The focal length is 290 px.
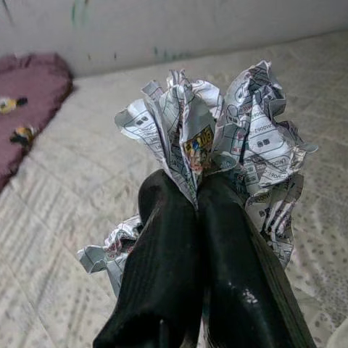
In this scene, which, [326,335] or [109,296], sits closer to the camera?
[326,335]

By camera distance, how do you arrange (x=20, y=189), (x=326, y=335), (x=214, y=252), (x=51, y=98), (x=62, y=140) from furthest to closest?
(x=51, y=98)
(x=62, y=140)
(x=20, y=189)
(x=326, y=335)
(x=214, y=252)

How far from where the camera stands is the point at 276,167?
101 millimetres

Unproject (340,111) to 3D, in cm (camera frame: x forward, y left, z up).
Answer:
(75.2, -42.1, 15.8)

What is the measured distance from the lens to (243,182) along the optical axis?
0.102m

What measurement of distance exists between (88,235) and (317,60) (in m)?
0.932

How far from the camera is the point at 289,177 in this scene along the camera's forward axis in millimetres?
101

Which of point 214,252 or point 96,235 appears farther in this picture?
point 96,235

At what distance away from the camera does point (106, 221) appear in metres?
0.586

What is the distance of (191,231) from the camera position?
0.215ft

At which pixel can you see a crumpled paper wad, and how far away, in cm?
(226, 138), 10.2 cm

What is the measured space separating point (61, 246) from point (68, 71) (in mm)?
985

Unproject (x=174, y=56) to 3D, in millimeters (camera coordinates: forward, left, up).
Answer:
(1273, -3, 509)

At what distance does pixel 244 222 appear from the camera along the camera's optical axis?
6.8 cm

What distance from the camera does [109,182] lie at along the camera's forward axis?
683 mm

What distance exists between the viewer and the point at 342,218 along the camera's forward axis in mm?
499

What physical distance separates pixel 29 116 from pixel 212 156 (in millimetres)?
1051

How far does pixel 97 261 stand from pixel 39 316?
0.415m
